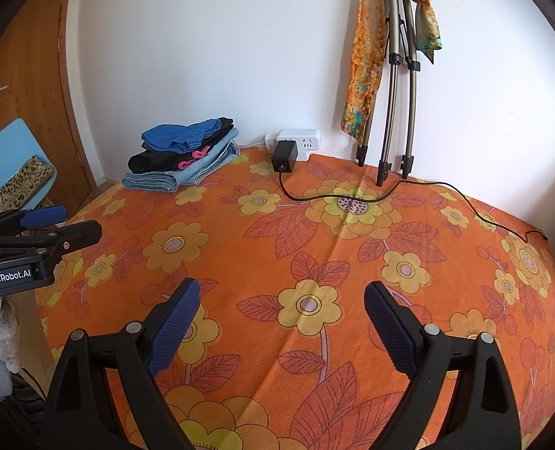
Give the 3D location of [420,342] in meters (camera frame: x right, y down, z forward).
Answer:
(0.051, 0.043, 0.060)

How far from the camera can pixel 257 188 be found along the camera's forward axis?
0.411m

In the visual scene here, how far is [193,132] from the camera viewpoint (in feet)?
1.389

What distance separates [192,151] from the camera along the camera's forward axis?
43.5 centimetres

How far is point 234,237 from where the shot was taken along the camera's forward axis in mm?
309

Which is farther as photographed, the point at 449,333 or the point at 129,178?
the point at 129,178

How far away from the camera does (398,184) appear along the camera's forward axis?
15.99 inches

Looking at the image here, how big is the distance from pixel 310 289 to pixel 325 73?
1.423ft

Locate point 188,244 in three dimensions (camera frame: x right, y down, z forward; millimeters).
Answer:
(-127, 28, 301)

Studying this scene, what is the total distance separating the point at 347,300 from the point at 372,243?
0.100 metres

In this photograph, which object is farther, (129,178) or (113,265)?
(129,178)

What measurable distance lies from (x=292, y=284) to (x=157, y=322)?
0.605ft

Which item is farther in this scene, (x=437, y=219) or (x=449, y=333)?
(x=437, y=219)

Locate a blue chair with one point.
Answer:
(18, 162)

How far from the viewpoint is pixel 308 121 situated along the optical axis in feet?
1.589

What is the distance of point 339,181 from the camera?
41.5cm

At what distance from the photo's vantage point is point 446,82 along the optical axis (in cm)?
27.6

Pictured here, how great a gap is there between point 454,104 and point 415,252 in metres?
0.328
